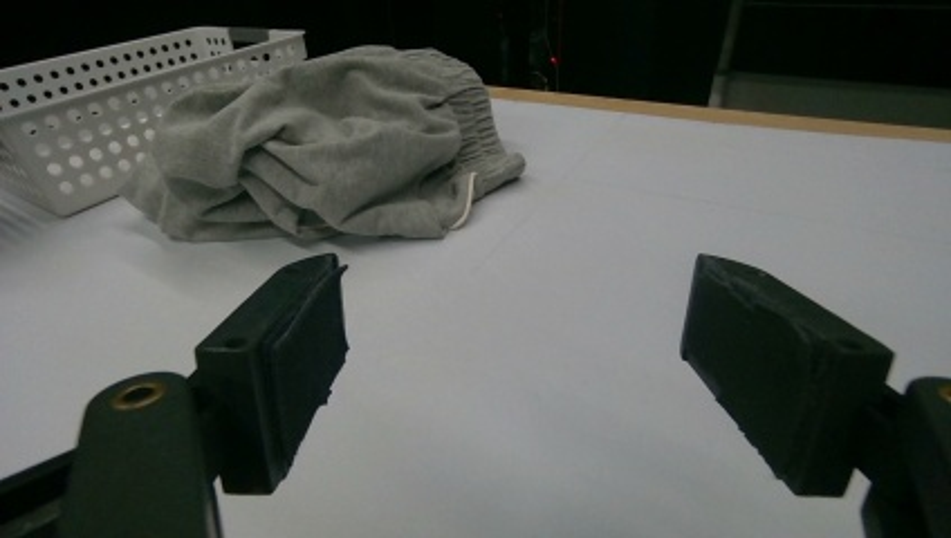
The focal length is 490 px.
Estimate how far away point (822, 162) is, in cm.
35.5
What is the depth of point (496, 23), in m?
1.497
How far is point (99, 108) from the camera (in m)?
0.378
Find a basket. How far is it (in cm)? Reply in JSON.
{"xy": [102, 101], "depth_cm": 37.7}
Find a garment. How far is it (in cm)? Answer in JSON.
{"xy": [326, 144], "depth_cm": 28.3}
